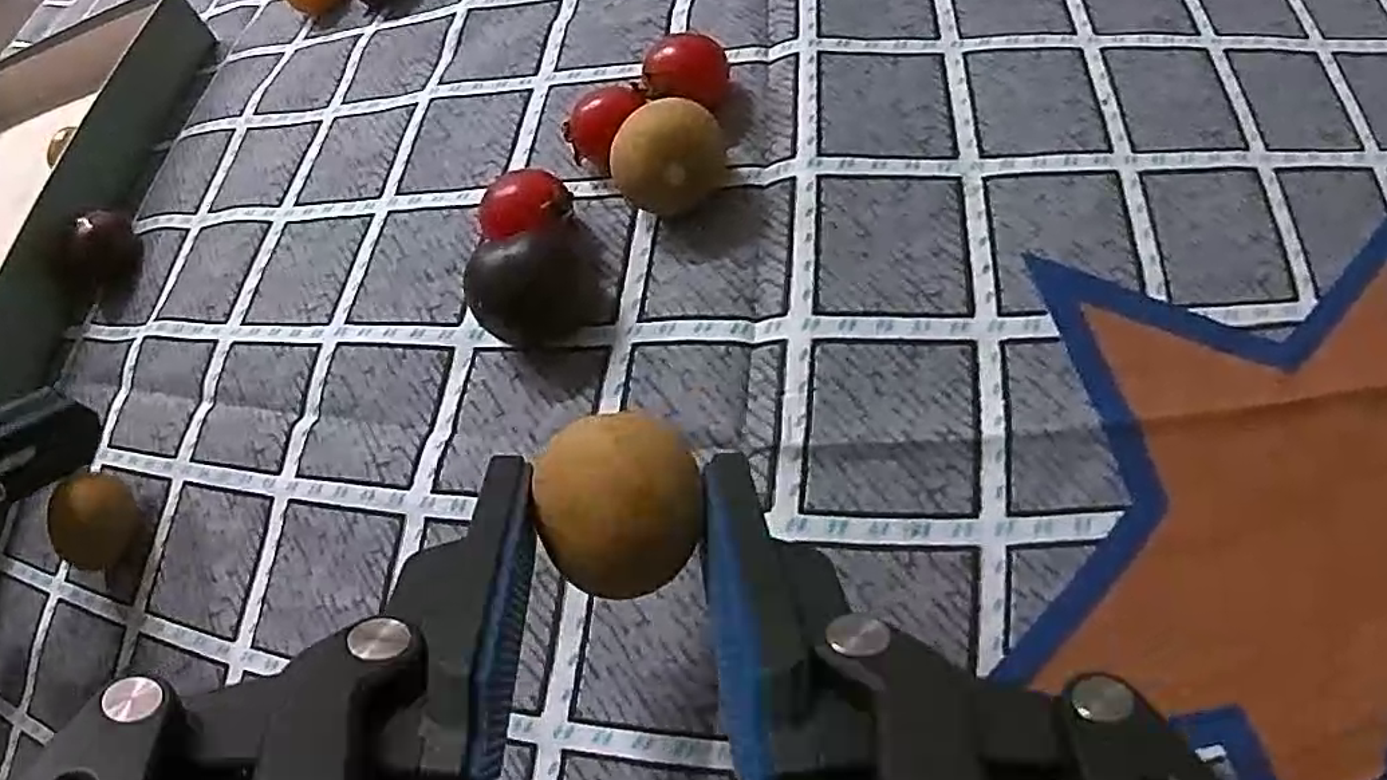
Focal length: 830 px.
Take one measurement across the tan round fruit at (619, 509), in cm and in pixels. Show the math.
Actual size ≈ 2.7 cm
Opposite edges: (606, 414), (632, 599)
Apparent size = √((632 - 606)² + (599 - 414)²) = 187 px
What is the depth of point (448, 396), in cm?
18.4
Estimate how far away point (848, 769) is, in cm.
6.2
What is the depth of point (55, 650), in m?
0.172
